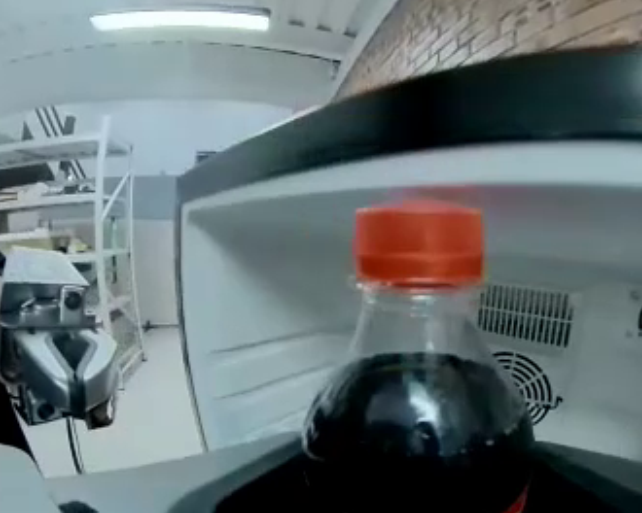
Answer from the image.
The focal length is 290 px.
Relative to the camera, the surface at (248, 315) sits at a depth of 29.6 cm.
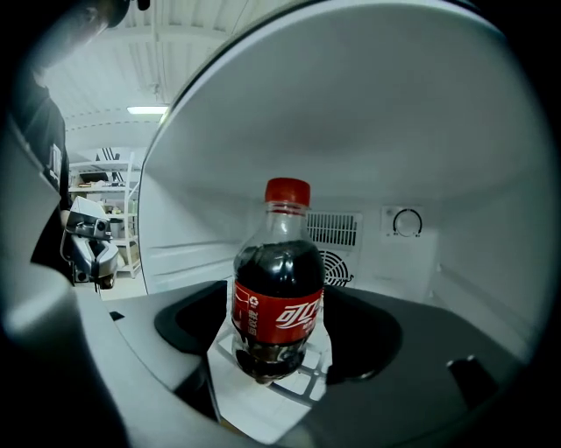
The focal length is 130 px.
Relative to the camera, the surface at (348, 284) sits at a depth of 20.7 cm.
